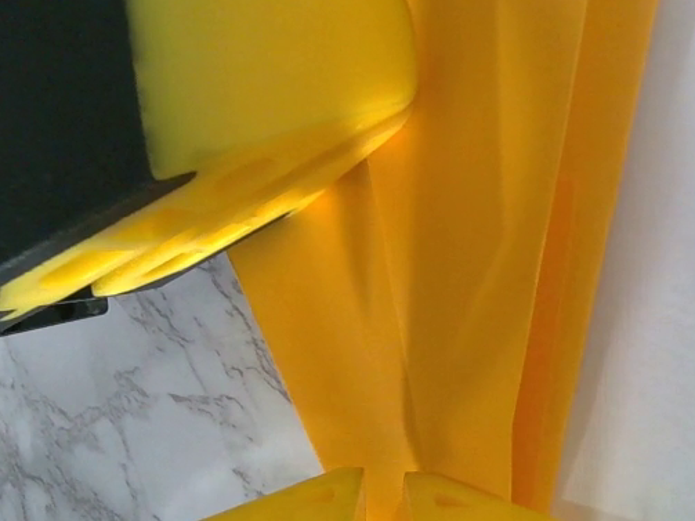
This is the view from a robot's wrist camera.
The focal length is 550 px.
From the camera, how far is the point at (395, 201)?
0.091 m

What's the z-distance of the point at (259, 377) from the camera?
0.120 m

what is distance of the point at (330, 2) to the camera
0.064 m

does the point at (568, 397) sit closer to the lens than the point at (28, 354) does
Yes

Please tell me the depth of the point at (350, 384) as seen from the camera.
0.100 m

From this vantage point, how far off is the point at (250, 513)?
0.073 m

